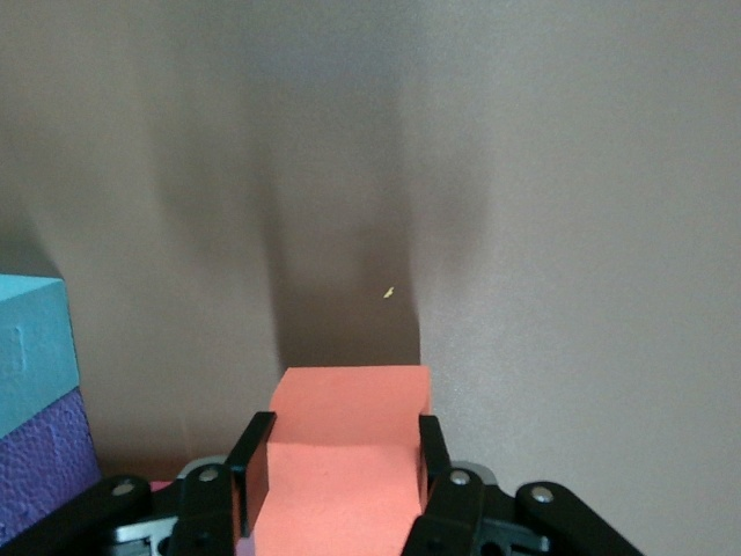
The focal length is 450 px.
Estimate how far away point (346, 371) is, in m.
0.18
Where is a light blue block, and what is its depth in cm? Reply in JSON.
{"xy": [37, 348], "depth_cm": 20.7}
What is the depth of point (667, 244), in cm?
19.4
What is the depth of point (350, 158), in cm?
19.5
